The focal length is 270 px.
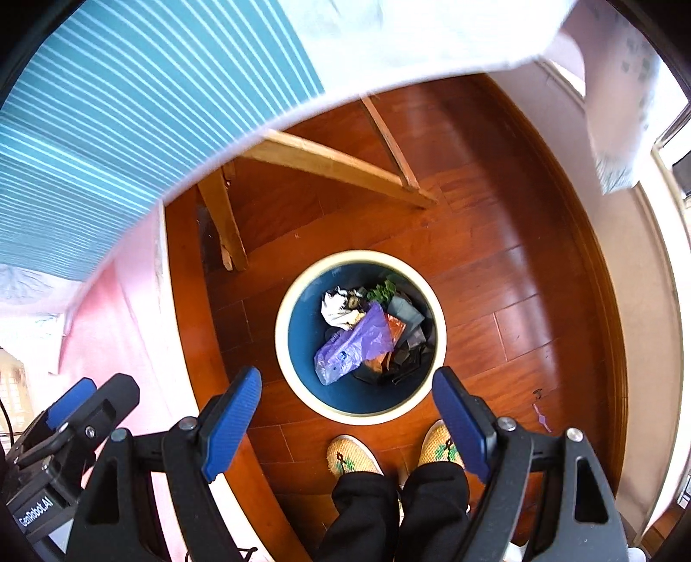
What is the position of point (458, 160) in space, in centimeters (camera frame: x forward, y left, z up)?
(55.3, -28.1, 34.2)

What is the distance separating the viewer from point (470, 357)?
1.727ft

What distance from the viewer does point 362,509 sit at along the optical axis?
38.1 cm

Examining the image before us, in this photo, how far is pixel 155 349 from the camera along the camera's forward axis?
0.341 metres

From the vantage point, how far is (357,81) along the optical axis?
0.082 meters

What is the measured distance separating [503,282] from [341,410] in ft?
1.447

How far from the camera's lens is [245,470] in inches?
17.36

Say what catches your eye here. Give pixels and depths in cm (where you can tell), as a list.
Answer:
- crumpled white wrapper [337,307]: 43.6 cm
- orange packet [395,329]: 44.6 cm
- table [108,130]
- purple plastic bag [354,344]: 43.6 cm

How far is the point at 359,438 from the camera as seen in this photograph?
1.890 feet

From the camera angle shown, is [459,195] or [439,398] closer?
[439,398]

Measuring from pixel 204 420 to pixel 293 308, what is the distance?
0.996 ft

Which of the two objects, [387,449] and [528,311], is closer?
[528,311]

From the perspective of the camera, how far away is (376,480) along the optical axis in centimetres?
47.5

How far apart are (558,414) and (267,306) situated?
0.802 metres

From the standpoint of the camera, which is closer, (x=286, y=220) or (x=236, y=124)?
(x=236, y=124)

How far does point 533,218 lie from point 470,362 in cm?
37.7

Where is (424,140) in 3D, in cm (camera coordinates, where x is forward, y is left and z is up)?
(57.7, -20.3, 40.8)

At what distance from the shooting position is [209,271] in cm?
69.9
